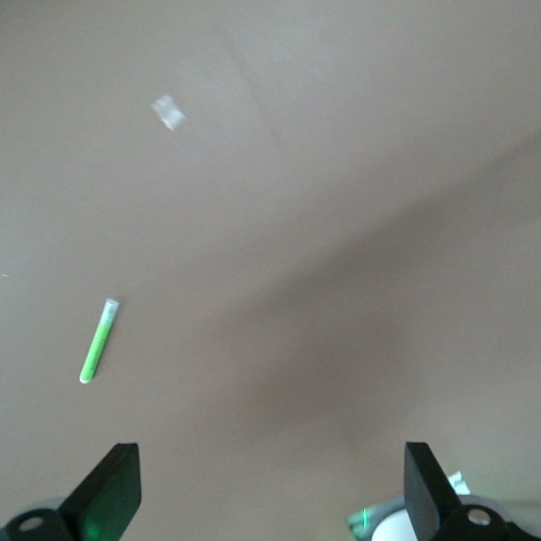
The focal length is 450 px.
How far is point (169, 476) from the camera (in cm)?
68.5
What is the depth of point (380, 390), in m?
0.63
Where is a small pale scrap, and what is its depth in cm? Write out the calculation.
Location: (165, 106)
Edges: (159, 98), (177, 123)
Apparent size = √((177 - 159)² + (123 - 98)²) = 31 px
True size ≈ 3.4 cm
Distance = focal length · true size / apparent size = 450 · 3.4 / 31 = 49.4 cm
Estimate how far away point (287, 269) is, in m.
0.57
